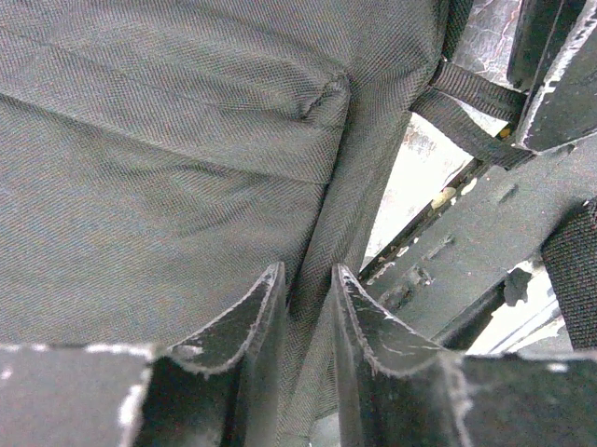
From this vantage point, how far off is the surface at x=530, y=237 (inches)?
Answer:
It's roughly 6.6 inches from the lens.
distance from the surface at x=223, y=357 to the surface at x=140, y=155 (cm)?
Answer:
I'd say 11.9 centimeters.
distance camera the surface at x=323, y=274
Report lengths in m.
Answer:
0.156 meters, roughly.
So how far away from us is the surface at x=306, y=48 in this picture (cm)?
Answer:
About 15.6 centimeters.
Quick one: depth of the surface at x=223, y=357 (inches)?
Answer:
Maybe 2.8 inches.
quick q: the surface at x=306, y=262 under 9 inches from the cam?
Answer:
yes
